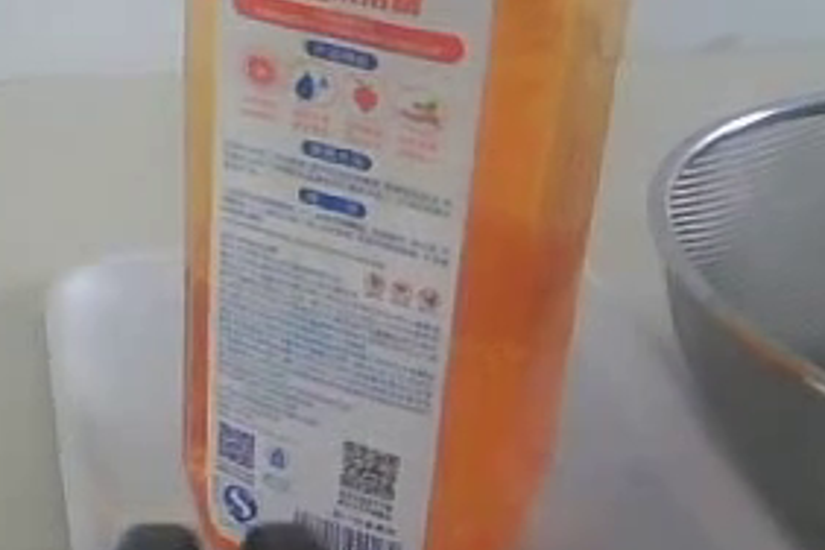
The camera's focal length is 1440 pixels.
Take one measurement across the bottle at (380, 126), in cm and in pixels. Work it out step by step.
True size ≈ 9.5 cm
Opposite edges: (187, 93), (597, 163)
Apparent size = √((597 - 187)² + (163 - 93)²) = 416 px
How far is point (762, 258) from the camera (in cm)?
47.7
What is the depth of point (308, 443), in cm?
36.4
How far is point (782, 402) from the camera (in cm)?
37.1
